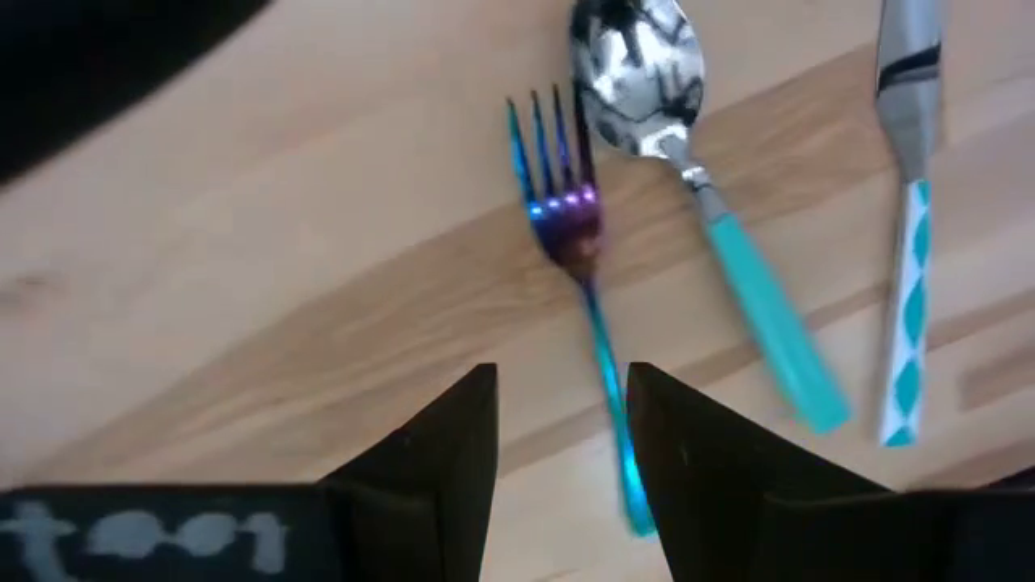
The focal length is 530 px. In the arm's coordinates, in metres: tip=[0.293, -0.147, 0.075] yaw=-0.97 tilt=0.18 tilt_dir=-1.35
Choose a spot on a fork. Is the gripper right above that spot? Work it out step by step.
Fork: at (561, 207)
Going straight down, the gripper lands at: (506, 245)
Gap right in the picture ≈ 0.019 m
Gap up in the picture ≈ 0.015 m
Picture right, in the arm's axes = (cos(yaw), sin(yaw)) = (cos(-0.97), sin(-0.97)) = (0.565, -0.825)
Picture up, in the arm's axes = (-sin(yaw), cos(yaw)) = (0.825, 0.565)
Move = gap right × picture right + gap up × picture up = 0.019 × (0.565, -0.825) + 0.015 × (0.825, 0.565) = (0.023, -0.007) m
Goal = tip + move = (0.293, -0.147) + (0.023, -0.007) = (0.316, -0.154) m
Length of the move = √(0.023² + (-0.007)²) = 0.024 m
Lined up (within 0.02 m)? 0.024 ≥ 0.02, so no
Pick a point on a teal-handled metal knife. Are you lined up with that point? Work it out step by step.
Teal-handled metal knife: at (908, 128)
Going straight down, the gripper lands at: (506, 245)
Gap right in the picture ≈ 0.146 m
Gap up in the picture ≈ 0.041 m
Picture right, in the arm's axes = (cos(yaw), sin(yaw)) = (cos(-0.97), sin(-0.97)) = (0.565, -0.825)
Picture up, in the arm's axes = (-sin(yaw), cos(yaw)) = (0.825, 0.565)
Move = gap right × picture right + gap up × picture up = 0.146 × (0.565, -0.825) + 0.041 × (0.825, 0.565) = (0.116, -0.097) m
Goal = tip + move = (0.293, -0.147) + (0.116, -0.097) = (0.409, -0.244) m
Length of the move = √(0.116² + (-0.097)²) = 0.151 m
Lined up (within 0.02 m)? 0.151 ≥ 0.02, so no
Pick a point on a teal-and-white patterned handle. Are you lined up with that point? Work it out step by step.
Teal-and-white patterned handle: at (908, 345)
Going straight down, the gripper lands at: (506, 245)
Gap right in the picture ≈ 0.171 m
Gap up in the picture ≈ -0.048 m
Picture right, in the arm's axes = (cos(yaw), sin(yaw)) = (cos(-0.97), sin(-0.97)) = (0.565, -0.825)
Picture up, in the arm's axes = (-sin(yaw), cos(yaw)) = (0.825, 0.565)
Move = gap right × picture right + gap up × picture up = 0.171 × (0.565, -0.825) + (-0.048) × (0.825, 0.565) = (0.057, -0.168) m
Goal = tip + move = (0.293, -0.147) + (0.057, -0.168) = (0.350, -0.315) m
Length of the move = √(0.057² + (-0.168)²) = 0.177 m
Lined up (within 0.02 m)? 0.177 ≥ 0.02, so no
